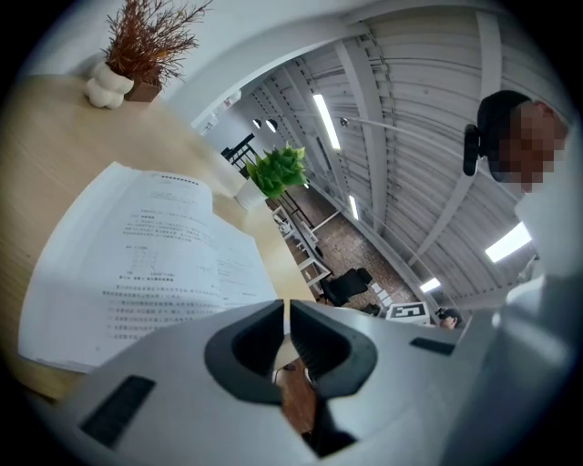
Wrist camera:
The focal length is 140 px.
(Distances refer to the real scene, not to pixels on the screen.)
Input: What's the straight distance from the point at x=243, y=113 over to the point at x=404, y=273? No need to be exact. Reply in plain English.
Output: 7.3 m
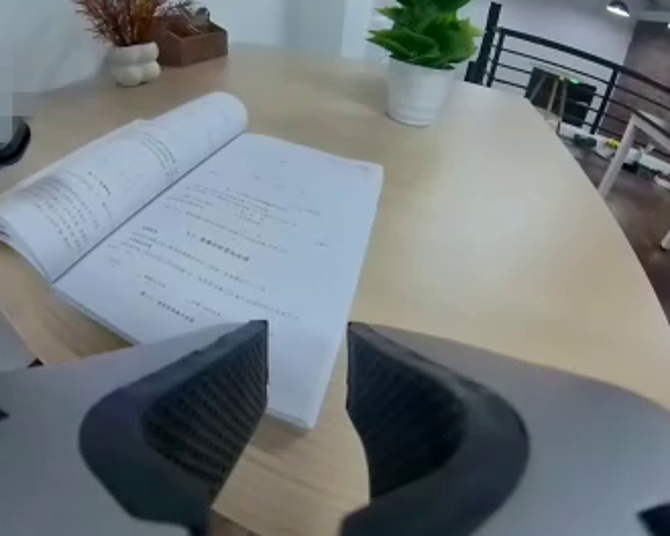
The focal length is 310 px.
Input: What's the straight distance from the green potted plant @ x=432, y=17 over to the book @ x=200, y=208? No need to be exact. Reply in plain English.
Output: 0.4 m
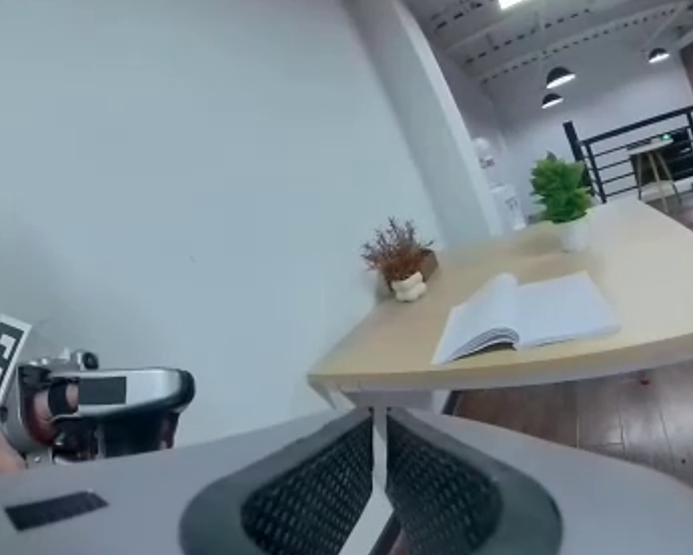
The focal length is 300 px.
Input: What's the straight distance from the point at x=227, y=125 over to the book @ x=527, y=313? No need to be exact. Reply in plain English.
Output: 0.9 m
